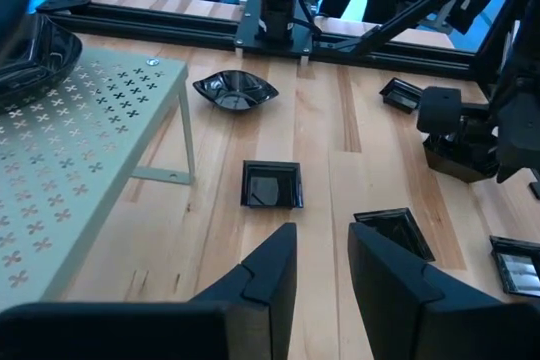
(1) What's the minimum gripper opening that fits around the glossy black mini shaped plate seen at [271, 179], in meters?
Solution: 0.062 m
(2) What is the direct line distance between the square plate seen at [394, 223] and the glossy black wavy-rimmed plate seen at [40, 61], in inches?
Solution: 12.3 in
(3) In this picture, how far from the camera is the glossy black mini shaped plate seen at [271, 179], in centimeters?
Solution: 35.1 cm
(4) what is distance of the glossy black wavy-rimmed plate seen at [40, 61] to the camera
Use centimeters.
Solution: 19.6 cm
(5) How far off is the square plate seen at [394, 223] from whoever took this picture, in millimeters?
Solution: 331 mm
